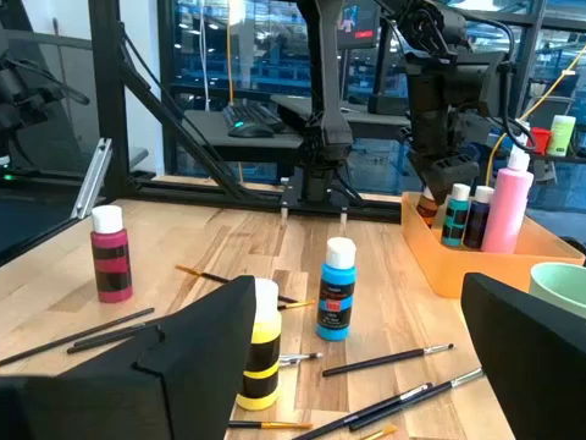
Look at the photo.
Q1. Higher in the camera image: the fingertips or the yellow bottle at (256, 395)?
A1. The fingertips

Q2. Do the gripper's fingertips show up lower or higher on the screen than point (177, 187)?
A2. Lower

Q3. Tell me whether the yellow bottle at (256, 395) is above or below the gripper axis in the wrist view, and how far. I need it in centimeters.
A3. Down: 17.3 centimetres

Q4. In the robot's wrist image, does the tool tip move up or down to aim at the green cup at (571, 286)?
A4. Down

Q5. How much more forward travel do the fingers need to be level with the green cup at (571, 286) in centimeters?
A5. Approx. 21.3 centimetres

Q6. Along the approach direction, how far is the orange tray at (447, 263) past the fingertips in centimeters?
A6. Approx. 32.9 centimetres

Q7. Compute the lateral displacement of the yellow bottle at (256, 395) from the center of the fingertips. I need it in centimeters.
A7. Left: 6.5 centimetres

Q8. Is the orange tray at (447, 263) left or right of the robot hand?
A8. Right

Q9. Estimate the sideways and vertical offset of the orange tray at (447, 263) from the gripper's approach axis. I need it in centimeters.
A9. Right: 13.1 centimetres, then down: 16.0 centimetres

